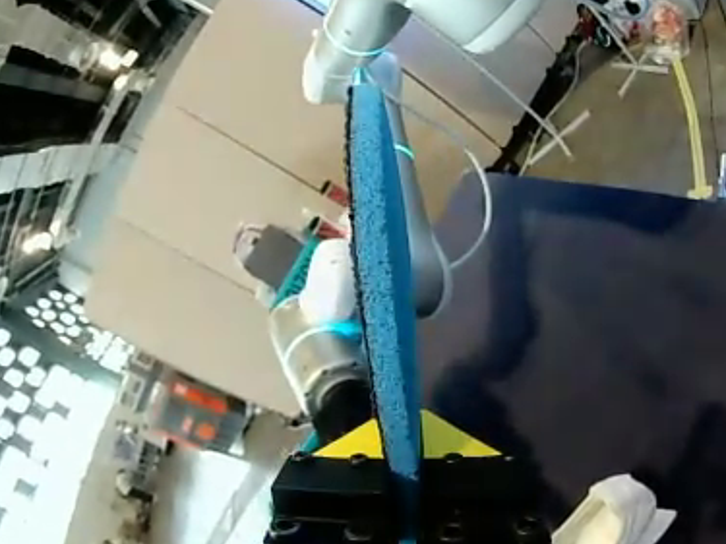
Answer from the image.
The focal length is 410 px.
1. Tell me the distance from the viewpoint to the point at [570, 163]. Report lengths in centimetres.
approximately 182.7 cm
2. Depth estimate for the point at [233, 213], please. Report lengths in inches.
approximately 87.1 in
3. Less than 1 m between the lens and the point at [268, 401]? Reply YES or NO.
NO
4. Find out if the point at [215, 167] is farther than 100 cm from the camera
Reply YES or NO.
YES
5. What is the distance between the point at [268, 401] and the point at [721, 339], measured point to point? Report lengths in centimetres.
approximately 286.6 cm
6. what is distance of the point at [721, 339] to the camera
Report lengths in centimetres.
approximately 33.6 cm
